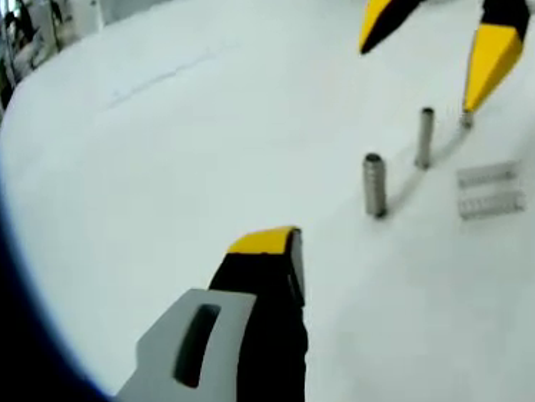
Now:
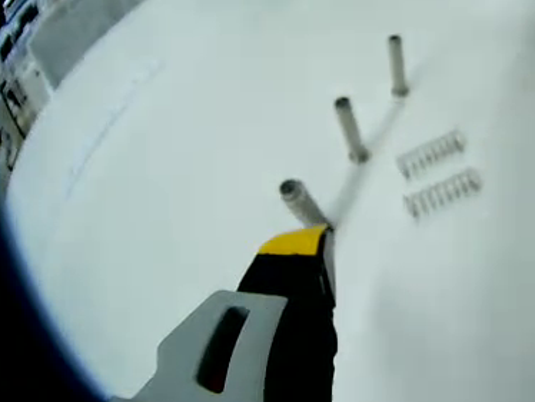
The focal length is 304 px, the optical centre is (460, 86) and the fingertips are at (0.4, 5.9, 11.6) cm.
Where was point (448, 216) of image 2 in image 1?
[492, 226]
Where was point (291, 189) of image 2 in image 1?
[377, 159]
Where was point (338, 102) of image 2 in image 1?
[423, 111]
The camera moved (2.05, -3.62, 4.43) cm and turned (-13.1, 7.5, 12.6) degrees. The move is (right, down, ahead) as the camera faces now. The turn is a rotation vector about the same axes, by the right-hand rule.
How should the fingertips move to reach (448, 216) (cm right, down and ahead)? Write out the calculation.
Match in image 1: (492, 226)
Lens distortion: noticeable, but triangulation still works here
Without the rotation = (492, 226) rotated by (13.1, -7.5, -12.6) degrees = (471, 143)
Shift in y = 143 - 216 = -73 px
Pixels from centre = 143 - 86 = 57 px
Depth = (focal length * move down - pixels from centre * move ahead) / shift = (304 * (-3.62) - 57 * 4.43) / (-73) = (-1100.48 - 252.51) / (-73) = -1352.99 / (-73) = 18.5 cm
Right of the camera: about -0.8 cm
Down from the camera: about 8.5 cm
Offset = (right, down, depth) - fingertips = (-0.8, 8.5, 18.5) - (0.4, 5.9, 11.6) = (-1.2, 2.6, 6.9) cm
Would the fingertips close on that exact spot? no
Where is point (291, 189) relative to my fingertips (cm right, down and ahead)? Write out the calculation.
Match in image 1: (377, 159)
Lens distortion: too large to triangulate
Depth by eye: about 14.0 cm
Right of the camera: about -9.2 cm
Down from the camera: about 5.6 cm
Offset = (right, down, depth) - fingertips = (-9.2, 5.6, 14.0) - (0.4, 5.9, 11.6) = (-9.6, -0.3, 2.4) cm
Would the fingertips close on that exact spot? no
